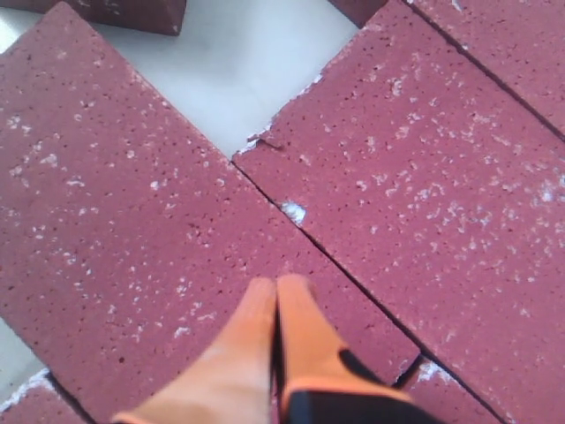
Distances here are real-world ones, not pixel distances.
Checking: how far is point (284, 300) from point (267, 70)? 19.4 cm
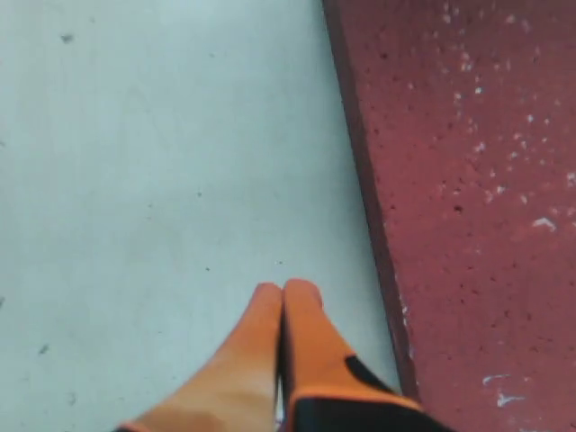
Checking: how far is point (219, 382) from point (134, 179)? 15.3 cm
